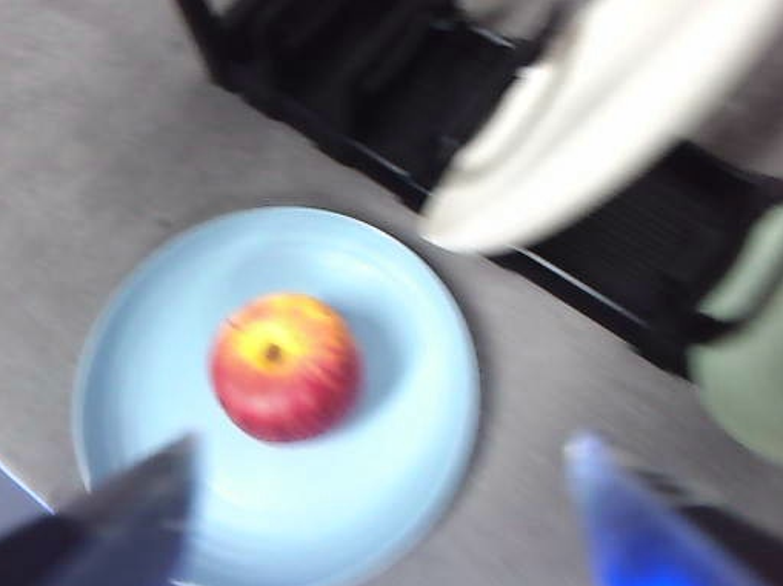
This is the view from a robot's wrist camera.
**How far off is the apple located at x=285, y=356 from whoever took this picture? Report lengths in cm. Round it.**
31cm

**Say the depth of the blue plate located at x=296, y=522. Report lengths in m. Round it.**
0.35m

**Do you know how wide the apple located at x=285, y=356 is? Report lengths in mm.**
65mm

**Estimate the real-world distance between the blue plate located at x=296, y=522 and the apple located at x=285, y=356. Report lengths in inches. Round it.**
4in

